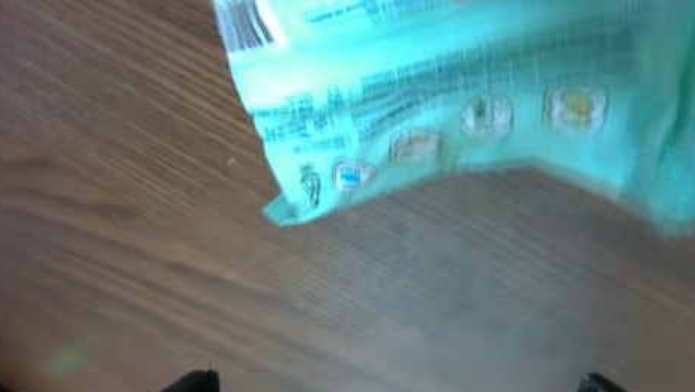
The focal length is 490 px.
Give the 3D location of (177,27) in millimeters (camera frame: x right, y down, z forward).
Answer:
(-54, -54, 165)

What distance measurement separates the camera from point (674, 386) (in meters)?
0.13

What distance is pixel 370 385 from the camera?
0.19 m

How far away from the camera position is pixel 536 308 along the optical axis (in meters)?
0.14

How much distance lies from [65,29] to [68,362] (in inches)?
7.58

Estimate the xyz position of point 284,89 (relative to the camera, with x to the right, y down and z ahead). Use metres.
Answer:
(-0.015, -0.025, 0.119)

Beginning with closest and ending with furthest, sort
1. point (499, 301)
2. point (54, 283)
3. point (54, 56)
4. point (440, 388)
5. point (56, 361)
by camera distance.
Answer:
point (499, 301) → point (440, 388) → point (54, 56) → point (54, 283) → point (56, 361)

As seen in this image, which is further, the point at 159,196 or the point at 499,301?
the point at 159,196

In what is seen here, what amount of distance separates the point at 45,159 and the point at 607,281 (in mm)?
226

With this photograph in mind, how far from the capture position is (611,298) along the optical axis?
0.432ft

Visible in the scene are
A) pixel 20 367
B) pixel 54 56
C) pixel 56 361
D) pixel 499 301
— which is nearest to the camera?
pixel 499 301

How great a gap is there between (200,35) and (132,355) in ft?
0.56

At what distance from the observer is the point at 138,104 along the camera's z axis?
18.5cm

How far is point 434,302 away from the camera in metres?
0.16

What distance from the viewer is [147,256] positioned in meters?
0.22

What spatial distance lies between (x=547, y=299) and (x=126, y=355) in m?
0.21

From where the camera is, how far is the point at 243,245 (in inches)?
7.43

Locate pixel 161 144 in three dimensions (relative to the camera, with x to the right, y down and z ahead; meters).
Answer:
(-0.068, -0.019, 0.188)

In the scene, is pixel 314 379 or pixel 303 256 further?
pixel 314 379

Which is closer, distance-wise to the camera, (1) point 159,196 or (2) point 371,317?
(2) point 371,317

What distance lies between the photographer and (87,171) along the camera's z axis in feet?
0.70

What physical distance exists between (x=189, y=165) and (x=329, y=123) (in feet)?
0.28

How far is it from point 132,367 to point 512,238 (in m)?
0.21
